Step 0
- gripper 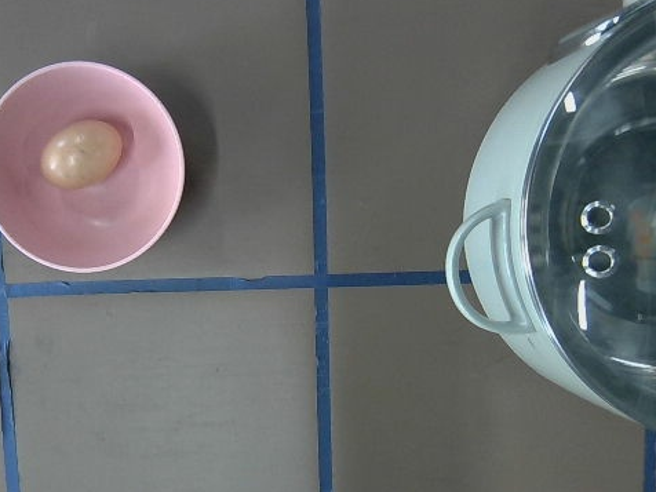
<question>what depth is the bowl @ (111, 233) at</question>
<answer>455 millimeters</answer>
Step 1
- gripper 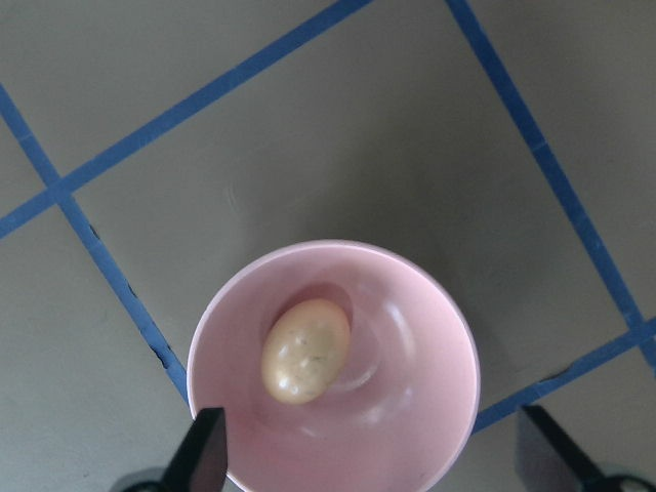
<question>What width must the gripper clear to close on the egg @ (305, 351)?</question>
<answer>43 millimeters</answer>
